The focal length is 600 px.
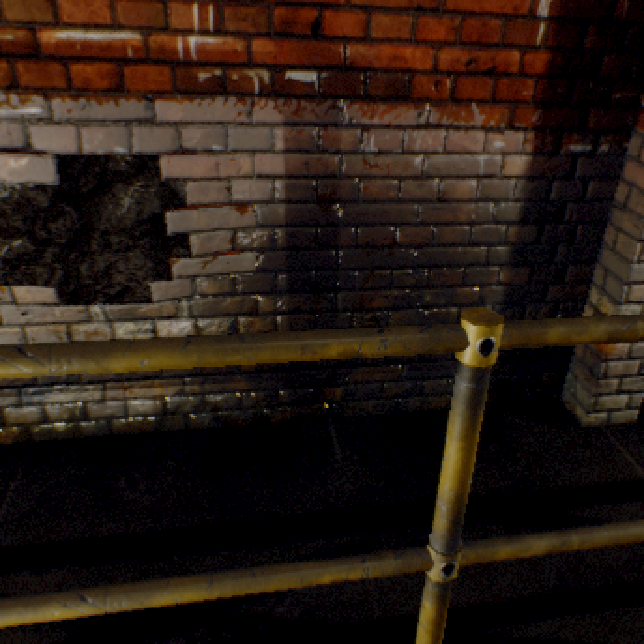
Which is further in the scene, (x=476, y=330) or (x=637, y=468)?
(x=637, y=468)

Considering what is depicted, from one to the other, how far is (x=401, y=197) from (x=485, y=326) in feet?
4.78

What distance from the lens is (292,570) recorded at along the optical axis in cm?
113

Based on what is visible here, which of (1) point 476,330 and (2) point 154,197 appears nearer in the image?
(1) point 476,330

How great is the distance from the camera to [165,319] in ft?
7.86

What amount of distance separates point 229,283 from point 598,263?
156 centimetres

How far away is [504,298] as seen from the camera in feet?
8.39

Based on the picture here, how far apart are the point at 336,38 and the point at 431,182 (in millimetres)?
617

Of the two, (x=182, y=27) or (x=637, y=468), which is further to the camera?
(x=637, y=468)

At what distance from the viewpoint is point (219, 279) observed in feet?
7.70

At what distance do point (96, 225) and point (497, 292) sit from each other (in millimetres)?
1598

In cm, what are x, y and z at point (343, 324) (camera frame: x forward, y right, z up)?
(251, 10, -1)

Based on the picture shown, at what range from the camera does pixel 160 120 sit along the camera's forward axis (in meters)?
2.04

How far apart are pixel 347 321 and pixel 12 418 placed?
141 cm

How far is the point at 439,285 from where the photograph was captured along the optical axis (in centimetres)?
248

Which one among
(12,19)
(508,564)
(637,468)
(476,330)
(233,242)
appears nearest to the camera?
(476,330)

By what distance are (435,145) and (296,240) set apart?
2.06 ft

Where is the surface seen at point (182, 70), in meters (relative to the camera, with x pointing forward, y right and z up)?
(1.96, -0.44, 0.81)

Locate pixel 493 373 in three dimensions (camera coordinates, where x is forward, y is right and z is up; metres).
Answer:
(2.75, 0.81, -0.24)

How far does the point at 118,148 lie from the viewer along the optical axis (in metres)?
2.03

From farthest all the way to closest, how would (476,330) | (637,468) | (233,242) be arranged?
(637,468) → (233,242) → (476,330)

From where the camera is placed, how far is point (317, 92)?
80.6 inches

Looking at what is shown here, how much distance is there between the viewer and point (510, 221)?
2383 millimetres
